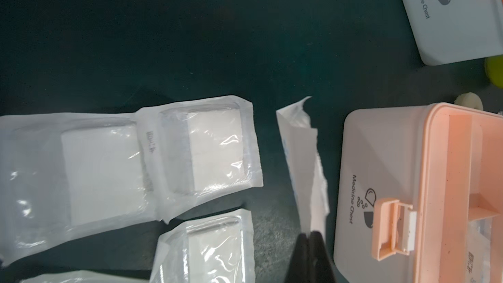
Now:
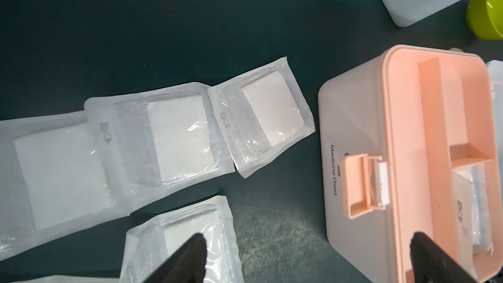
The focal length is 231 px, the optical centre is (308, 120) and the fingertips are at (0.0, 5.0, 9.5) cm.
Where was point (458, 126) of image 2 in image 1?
[474, 178]
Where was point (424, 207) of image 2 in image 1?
[435, 251]
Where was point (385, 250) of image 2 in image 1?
out of view
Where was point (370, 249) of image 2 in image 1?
out of view
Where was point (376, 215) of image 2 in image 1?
[398, 258]
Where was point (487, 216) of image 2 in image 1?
[488, 264]
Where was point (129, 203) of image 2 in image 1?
[165, 211]
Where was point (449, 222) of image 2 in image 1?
[458, 269]
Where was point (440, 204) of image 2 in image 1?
[451, 250]
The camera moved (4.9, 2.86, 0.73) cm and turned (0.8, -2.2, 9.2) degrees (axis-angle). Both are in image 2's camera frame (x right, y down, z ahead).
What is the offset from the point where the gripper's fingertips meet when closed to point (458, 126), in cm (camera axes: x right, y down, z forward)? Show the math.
Match in image 1: (474, 178)
Lens distortion: small
Corrected for the turn = (474, 178) rotated by (-0.8, 2.2, -9.2) degrees = (496, 154)
Disparity in x = 496 - 458 = 38 px
Pixels from centre = 496 - 308 = 188 px
Depth = (focal length · move right - pixels from centre · move ahead) / disparity = (231 · 4.9 - 188 · 0.73) / 38 = (1131.9 - 137.24) / 38 = 994.66 / 38 = 26.2 cm
Right of the camera ≈ 17.2 cm
Down from the camera ≈ 0.6 cm
Offset = (right, down, depth) - fingertips = (17.2, 0.6, 26.2) - (0.0, 5.0, 9.5) = (17.2, -4.4, 16.7) cm
Between the fingers? no
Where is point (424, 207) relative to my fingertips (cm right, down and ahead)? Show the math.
Match in image 1: (435, 251)
Lens distortion: small
Corrected for the turn = (435, 251) rotated by (-0.8, 2.2, -9.2) degrees = (468, 235)
Disparity in x = 468 - 424 = 44 px
Pixels from centre = 468 - 308 = 160 px
Depth = (focal length · move right - pixels from centre · move ahead) / disparity = (231 · 4.9 - 160 · 0.73) / 44 = (1131.9 - 116.8) / 44 = 1015.1 / 44 = 23.1 cm
Right of the camera ≈ 11.7 cm
Down from the camera ≈ 8.1 cm
Offset = (right, down, depth) - fingertips = (11.7, 8.1, 23.1) - (0.0, 5.0, 9.5) = (11.7, 3.1, 13.6) cm
Between the fingers? no
